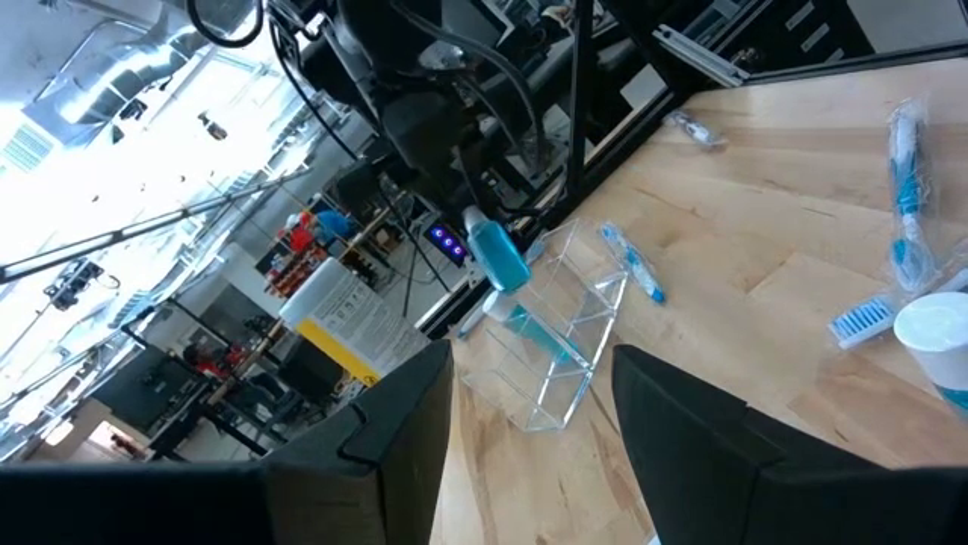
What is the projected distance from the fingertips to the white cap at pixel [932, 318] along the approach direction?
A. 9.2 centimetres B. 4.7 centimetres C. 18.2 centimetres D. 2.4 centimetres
B. 4.7 centimetres
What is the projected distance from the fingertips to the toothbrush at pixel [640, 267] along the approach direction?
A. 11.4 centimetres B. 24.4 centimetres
B. 24.4 centimetres
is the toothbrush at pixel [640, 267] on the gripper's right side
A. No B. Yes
B. Yes
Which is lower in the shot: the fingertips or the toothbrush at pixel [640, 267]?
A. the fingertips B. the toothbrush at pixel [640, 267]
A. the fingertips
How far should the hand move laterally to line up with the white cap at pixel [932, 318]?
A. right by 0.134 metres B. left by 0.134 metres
A. right by 0.134 metres
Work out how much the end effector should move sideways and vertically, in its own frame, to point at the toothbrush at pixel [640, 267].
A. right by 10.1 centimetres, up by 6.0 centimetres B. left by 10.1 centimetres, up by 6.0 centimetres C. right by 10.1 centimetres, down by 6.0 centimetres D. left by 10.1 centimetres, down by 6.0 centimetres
C. right by 10.1 centimetres, down by 6.0 centimetres
